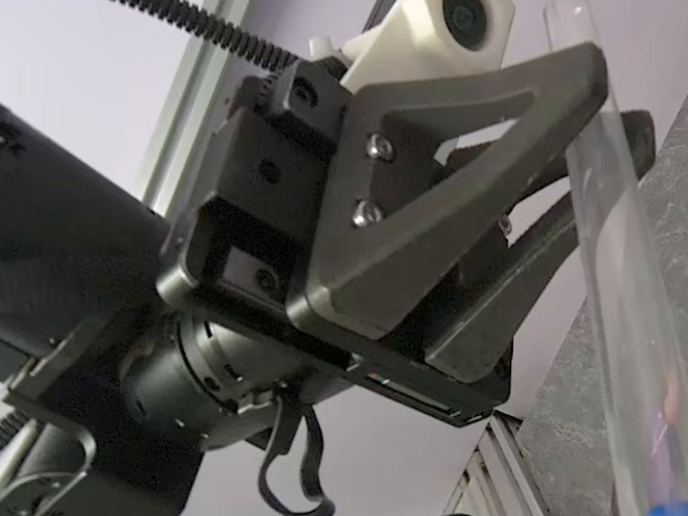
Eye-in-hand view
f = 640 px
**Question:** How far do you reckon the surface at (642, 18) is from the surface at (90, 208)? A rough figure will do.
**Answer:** 0.55 metres

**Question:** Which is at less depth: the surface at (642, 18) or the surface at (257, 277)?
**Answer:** The surface at (257, 277)

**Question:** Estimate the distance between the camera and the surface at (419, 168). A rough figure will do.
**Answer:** 0.18 metres

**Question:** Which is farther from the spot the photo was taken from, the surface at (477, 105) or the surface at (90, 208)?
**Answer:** The surface at (90, 208)

